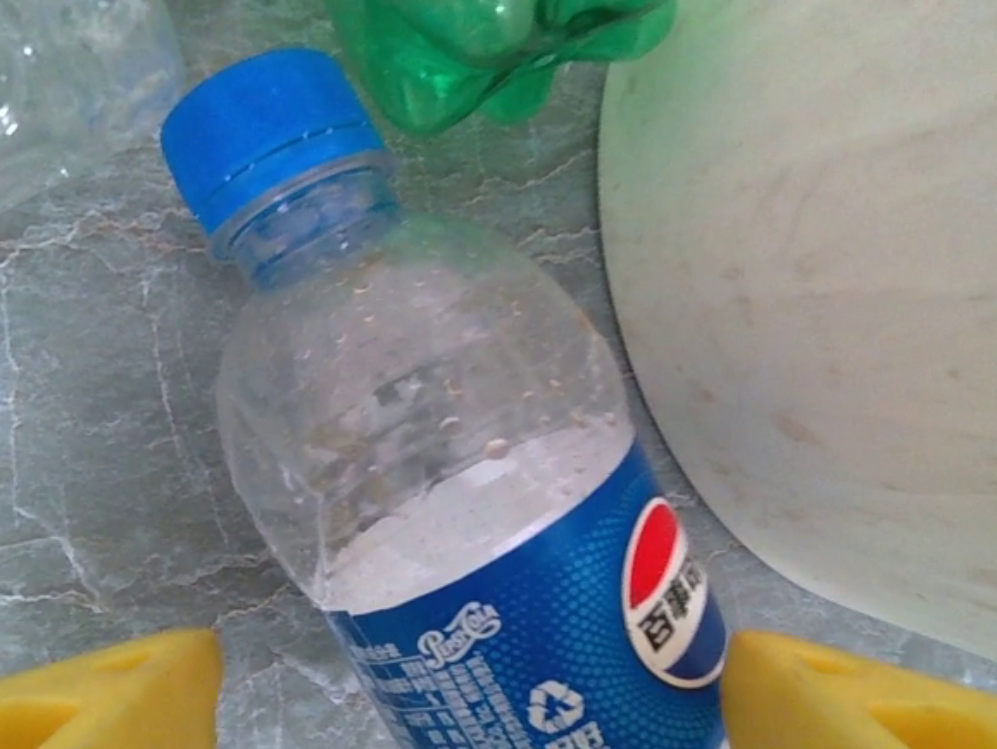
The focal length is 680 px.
Can I get the width of the blue cap (meters)?
0.016
How much length does the blue cap have (meters)?
0.027
What's the range from the camera to the blue cap (meters)?
0.089
